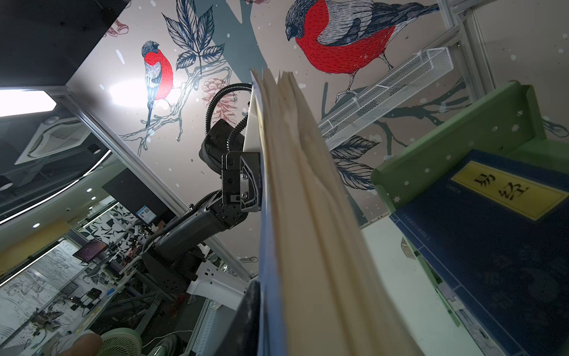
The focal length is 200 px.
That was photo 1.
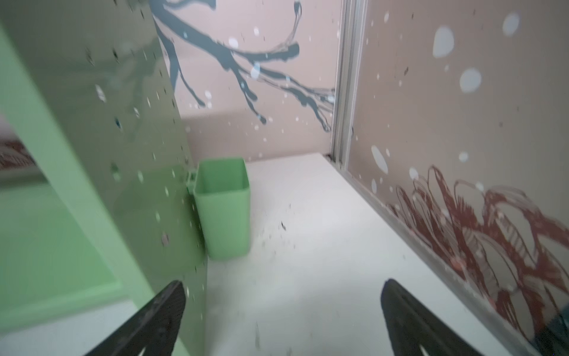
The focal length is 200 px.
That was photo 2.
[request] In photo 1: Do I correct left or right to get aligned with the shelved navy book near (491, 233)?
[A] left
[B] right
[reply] B
